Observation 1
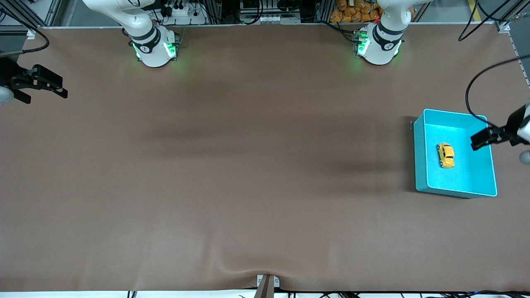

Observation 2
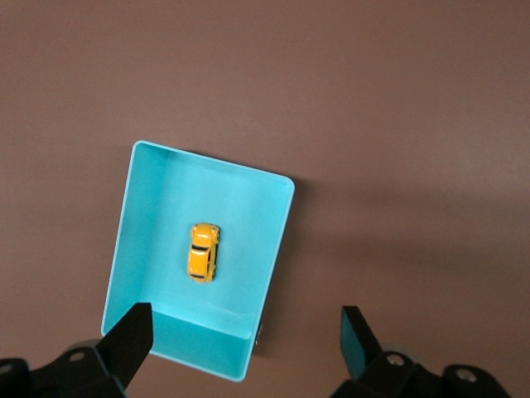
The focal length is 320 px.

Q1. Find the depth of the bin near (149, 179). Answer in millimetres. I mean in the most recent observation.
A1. 526 millimeters

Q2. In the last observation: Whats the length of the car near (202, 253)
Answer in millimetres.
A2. 103 millimeters

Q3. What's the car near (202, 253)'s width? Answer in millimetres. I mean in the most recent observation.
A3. 46 millimeters

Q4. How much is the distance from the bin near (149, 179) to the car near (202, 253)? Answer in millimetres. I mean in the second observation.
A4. 150 millimeters

